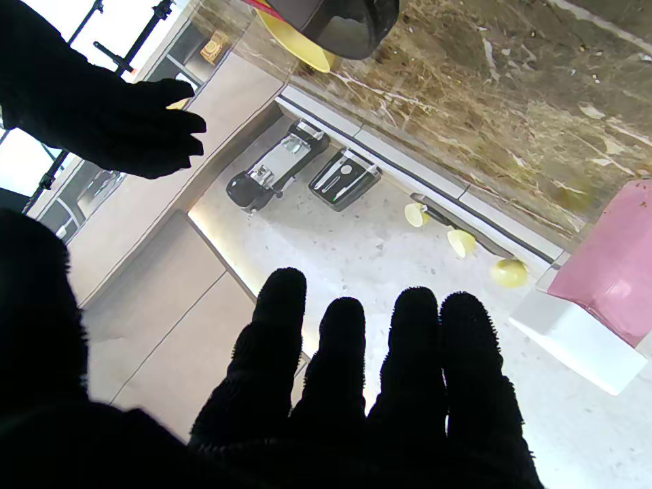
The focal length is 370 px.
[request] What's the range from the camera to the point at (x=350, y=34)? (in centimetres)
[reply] Approx. 20.1 centimetres
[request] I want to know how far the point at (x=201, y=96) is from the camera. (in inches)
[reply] Approx. 33.2 inches
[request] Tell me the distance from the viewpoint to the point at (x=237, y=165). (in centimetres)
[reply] Approx. 78.4 centimetres
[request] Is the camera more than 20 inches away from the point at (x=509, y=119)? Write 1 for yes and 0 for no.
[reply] 0
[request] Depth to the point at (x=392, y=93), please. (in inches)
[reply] Approx. 16.7 inches
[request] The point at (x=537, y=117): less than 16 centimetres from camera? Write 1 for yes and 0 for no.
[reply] 0
